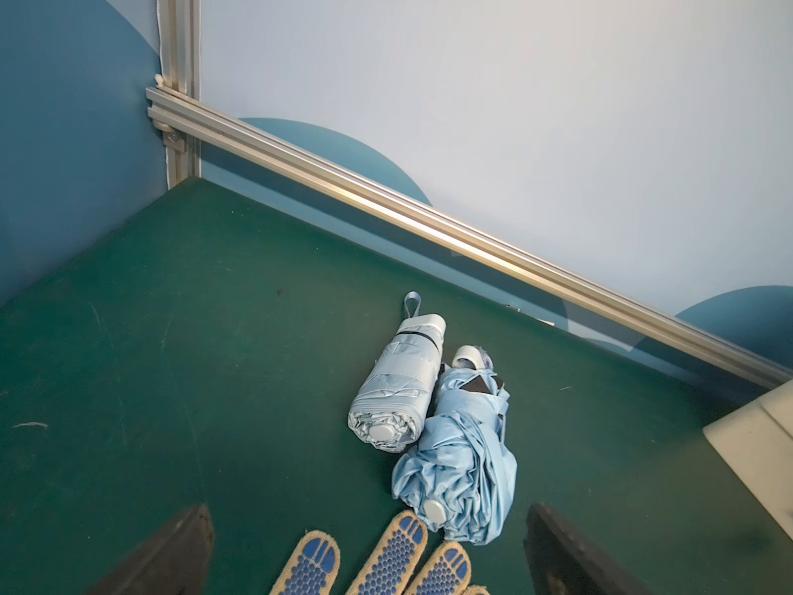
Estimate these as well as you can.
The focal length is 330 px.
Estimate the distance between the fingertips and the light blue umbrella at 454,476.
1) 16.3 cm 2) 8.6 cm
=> 1
